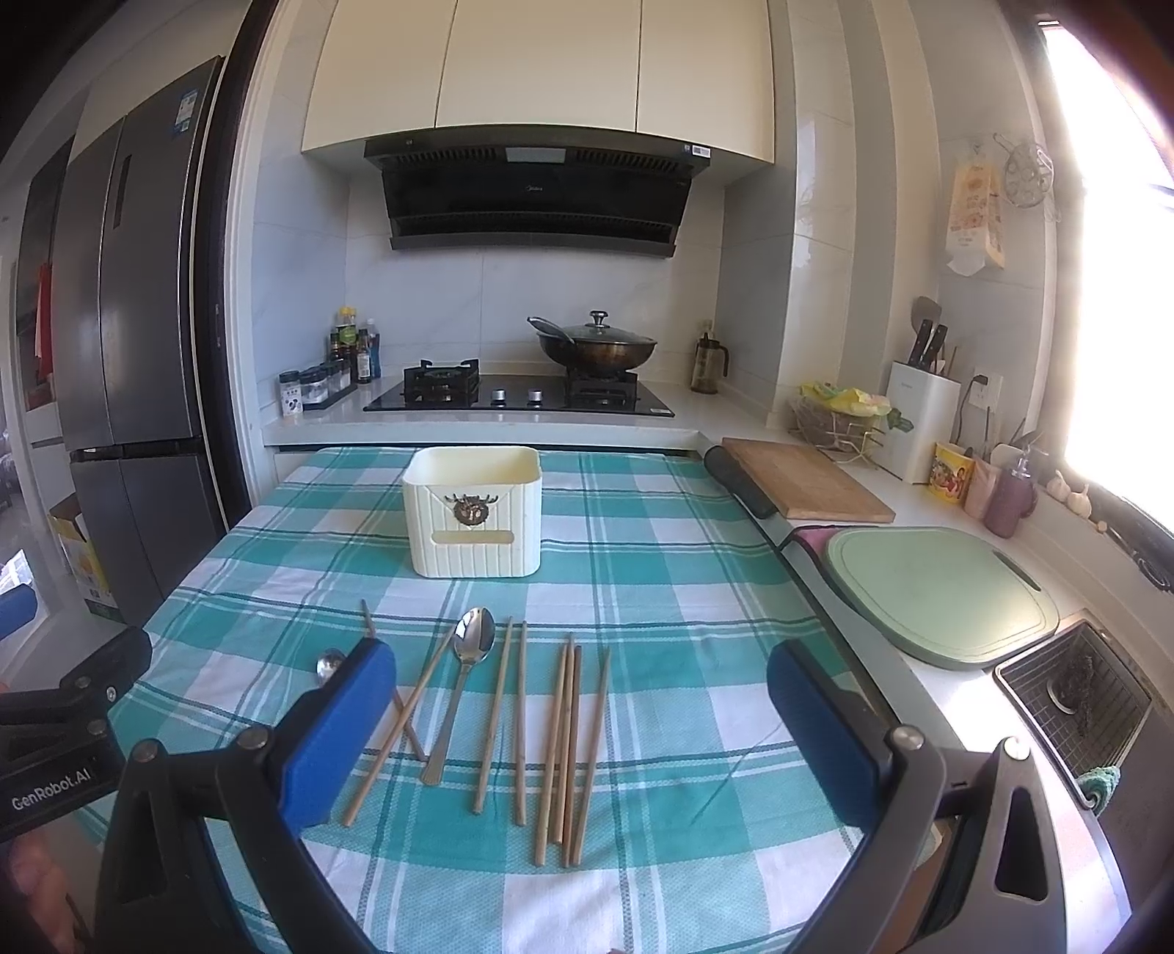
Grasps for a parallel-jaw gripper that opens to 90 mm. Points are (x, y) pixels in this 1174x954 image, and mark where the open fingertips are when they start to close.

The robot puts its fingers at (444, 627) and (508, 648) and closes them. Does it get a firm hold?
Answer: Yes

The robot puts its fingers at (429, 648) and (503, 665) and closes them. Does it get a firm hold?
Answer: No

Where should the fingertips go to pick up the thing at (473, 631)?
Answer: [[448, 631], [502, 645]]

